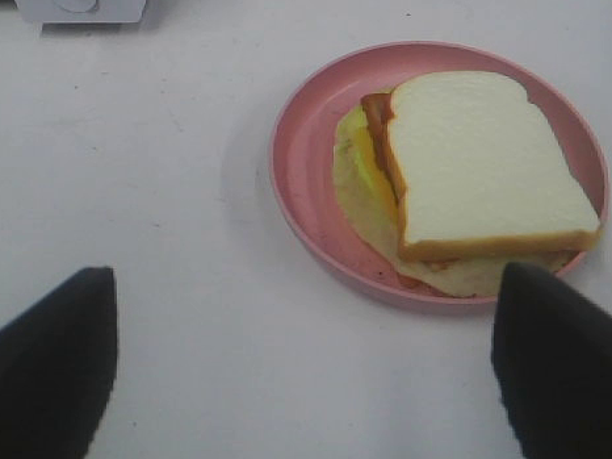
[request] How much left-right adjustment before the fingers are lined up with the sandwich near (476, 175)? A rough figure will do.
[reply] Around 102 mm to the right.
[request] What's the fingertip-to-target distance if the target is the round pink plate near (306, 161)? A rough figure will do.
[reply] roughly 320 mm
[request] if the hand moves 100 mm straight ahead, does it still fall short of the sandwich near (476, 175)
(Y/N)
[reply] Y.
